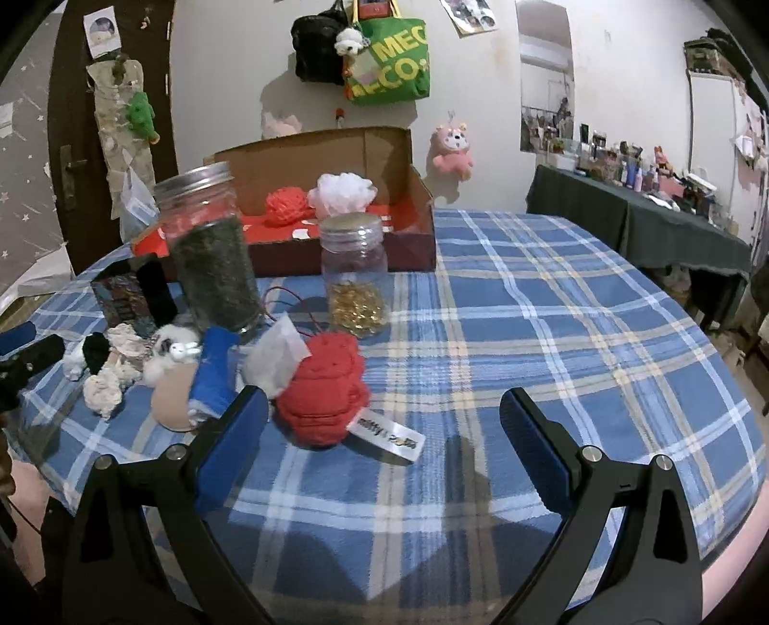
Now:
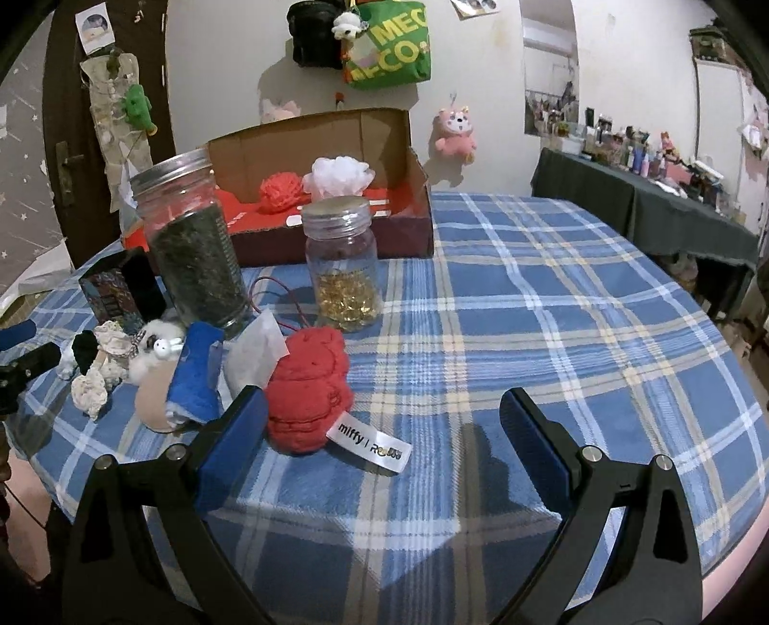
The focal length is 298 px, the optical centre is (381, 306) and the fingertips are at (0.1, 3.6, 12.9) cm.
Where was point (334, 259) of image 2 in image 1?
[347, 271]
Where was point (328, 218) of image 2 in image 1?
[344, 233]
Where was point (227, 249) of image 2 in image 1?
[245, 259]
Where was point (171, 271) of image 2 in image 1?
[191, 277]
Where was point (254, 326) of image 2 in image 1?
[273, 331]
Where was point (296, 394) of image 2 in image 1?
[318, 391]
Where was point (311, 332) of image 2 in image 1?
[329, 337]
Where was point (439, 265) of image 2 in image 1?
[441, 278]
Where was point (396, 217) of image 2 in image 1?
[402, 233]
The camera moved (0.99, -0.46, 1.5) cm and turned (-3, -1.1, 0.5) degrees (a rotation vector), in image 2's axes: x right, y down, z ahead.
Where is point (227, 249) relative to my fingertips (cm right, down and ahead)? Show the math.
Match in image 1: (245, 259)
Lens distortion: too large to triangulate
Depth: about 17.2 cm
Right of the camera: about -10.0 cm
Down from the camera: about -3.7 cm
Offset = (right, down, depth) - fingertips = (-10.0, -3.7, 17.2) - (0.1, 3.6, 12.9) = (-10.1, -7.3, 4.3) cm
If I closed now, would that point be between the fingertips? no
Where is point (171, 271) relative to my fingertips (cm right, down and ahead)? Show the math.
Match in image 1: (191, 277)
Lens distortion: too large to triangulate
Depth: about 14.8 cm
Right of the camera: about -12.9 cm
Down from the camera: about -2.2 cm
Offset = (right, down, depth) - fingertips = (-12.9, -2.2, 14.8) - (0.1, 3.6, 12.9) = (-13.0, -5.8, 1.9) cm
If I closed now, would that point be between the fingertips? no
